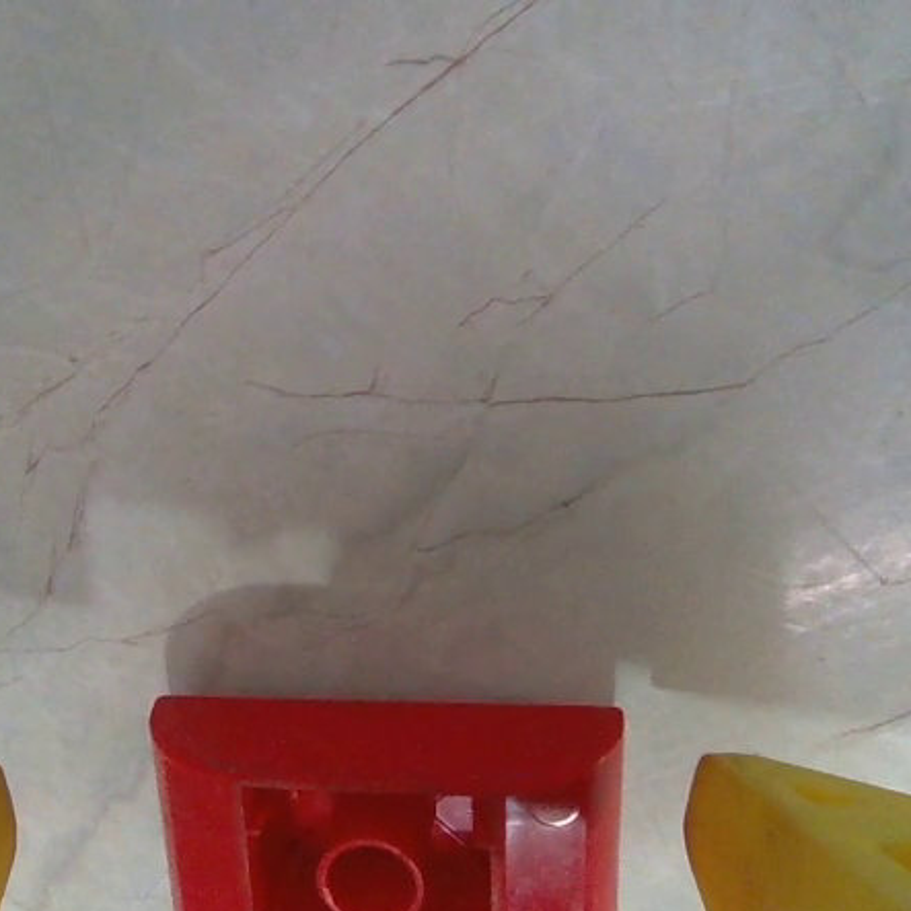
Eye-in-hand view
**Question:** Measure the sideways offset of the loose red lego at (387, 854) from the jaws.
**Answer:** It's 0.2in to the right.

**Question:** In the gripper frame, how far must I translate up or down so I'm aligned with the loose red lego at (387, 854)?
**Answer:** It's 0.4in down.

